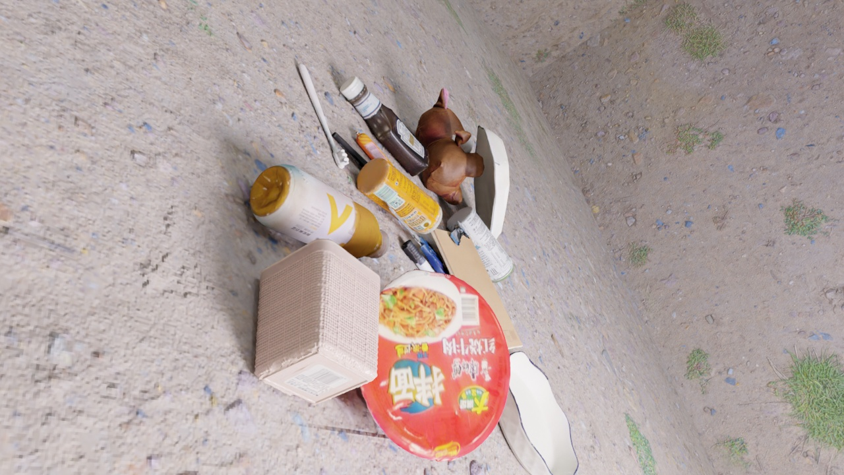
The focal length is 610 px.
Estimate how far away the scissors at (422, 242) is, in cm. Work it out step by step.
Edges: (391, 205), (441, 273)
Actual size across the view ≈ 12.7 cm
Size in the image = √((441 − 391)² + (273 − 205)²) = 84 px
Distance from the camera = focal length × actual size / size in the image = 610 × 12.7 / 84 = 92.2 cm
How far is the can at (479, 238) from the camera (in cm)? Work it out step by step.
Edges: (454, 212), (504, 278)
Actual size across the view ≈ 15.3 cm
Size in the image = √((504 − 454)² + (278 − 212)²) = 83 px
Distance from the camera = focal length × actual size / size in the image = 610 × 15.3 / 83 = 112.4 cm
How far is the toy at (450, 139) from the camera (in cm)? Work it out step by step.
Edges: (442, 88), (458, 204)
Actual size across the view ≈ 22.0 cm
Size in the image = √((458 − 442)² + (204 − 88)²) = 117 px
Distance from the camera = focal length × actual size / size in the image = 610 × 22.0 / 117 = 114.7 cm
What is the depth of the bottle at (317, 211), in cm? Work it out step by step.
Edges: (253, 183), (385, 251)
Actual size across the view ≈ 16.5 cm
Size in the image = √((385 − 253)² + (251 − 183)²) = 148 px
Distance from the camera = focal length × actual size / size in the image = 610 × 16.5 / 148 = 68.0 cm
